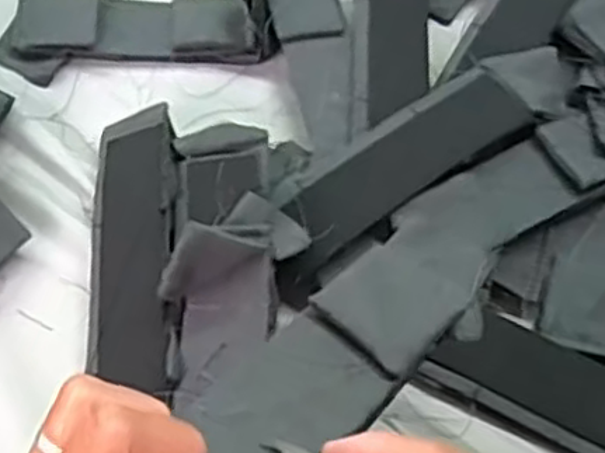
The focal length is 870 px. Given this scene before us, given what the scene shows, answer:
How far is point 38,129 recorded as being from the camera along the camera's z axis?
1.662 feet

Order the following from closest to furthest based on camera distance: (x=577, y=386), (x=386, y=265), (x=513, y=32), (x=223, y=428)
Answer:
(x=223, y=428)
(x=386, y=265)
(x=577, y=386)
(x=513, y=32)

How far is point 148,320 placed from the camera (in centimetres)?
43.5

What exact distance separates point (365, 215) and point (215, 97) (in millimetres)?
137

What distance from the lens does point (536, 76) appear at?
51.1cm

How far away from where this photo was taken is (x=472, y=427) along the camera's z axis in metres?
0.449

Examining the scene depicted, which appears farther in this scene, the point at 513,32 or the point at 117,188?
the point at 513,32

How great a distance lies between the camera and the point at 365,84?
1.682ft

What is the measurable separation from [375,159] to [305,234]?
0.193 ft

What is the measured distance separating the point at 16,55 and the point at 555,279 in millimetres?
344

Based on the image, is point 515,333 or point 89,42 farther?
point 89,42

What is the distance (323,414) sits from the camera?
30.4 cm

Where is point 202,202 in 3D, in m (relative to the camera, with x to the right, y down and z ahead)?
(-0.053, -0.013, 0.463)

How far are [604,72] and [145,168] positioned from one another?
0.276 metres

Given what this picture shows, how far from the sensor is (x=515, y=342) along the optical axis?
1.533 feet

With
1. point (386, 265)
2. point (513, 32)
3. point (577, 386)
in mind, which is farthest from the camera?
point (513, 32)

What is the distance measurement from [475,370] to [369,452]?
19.5cm

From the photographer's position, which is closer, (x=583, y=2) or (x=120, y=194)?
(x=120, y=194)

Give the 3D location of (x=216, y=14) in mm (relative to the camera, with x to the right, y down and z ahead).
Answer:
(-54, -135, 548)

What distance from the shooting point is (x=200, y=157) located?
0.466m

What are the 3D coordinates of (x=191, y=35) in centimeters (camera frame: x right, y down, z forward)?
(-6.8, -11.8, 53.1)

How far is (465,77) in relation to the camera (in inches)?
20.15

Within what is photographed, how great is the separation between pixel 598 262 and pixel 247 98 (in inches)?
8.80
